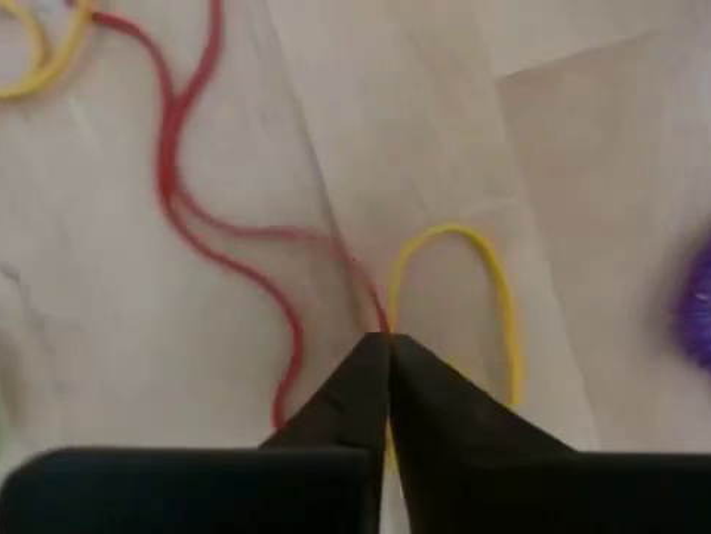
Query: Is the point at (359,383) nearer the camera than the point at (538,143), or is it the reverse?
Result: the point at (359,383)
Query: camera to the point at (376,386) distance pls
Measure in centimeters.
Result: around 7.7 centimetres
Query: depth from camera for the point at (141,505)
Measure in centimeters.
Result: around 3.6 centimetres
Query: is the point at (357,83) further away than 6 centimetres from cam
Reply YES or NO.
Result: YES
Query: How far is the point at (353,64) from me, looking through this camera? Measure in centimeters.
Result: around 11.4 centimetres
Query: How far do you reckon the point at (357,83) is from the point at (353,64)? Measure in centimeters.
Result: around 0.5 centimetres
